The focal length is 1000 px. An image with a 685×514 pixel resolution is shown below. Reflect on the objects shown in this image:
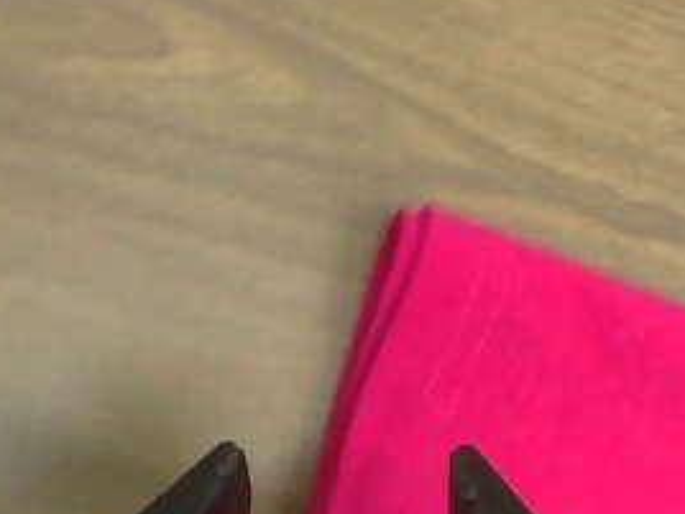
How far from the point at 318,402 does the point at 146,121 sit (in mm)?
70

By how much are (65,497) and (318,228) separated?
7.7 cm

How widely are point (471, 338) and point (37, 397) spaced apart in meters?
0.092

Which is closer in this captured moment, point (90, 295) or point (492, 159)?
point (90, 295)

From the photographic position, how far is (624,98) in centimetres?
24.5

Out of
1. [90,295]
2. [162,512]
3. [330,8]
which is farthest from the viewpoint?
[330,8]

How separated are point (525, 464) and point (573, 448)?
12 millimetres

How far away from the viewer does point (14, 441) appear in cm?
19.9

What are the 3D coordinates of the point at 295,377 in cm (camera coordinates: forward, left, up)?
(21.3, 1.0, -2.6)

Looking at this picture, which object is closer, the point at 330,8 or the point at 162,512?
the point at 162,512

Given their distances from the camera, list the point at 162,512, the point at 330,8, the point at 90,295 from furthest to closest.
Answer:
1. the point at 330,8
2. the point at 90,295
3. the point at 162,512

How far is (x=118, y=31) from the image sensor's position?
0.723ft

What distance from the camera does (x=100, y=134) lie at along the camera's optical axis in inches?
8.47

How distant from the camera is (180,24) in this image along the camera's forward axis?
224mm

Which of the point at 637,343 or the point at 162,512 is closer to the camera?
the point at 162,512

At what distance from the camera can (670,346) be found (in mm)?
229

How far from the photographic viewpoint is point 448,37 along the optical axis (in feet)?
0.780

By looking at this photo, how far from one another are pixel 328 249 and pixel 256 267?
0.053ft

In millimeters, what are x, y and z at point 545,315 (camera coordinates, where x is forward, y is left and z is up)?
(224, -46, -13)

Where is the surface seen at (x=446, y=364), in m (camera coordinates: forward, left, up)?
(0.217, -0.023, -0.024)

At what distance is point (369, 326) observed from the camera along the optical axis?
0.710 ft

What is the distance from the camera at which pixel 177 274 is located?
21.3cm

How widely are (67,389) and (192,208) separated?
0.151ft
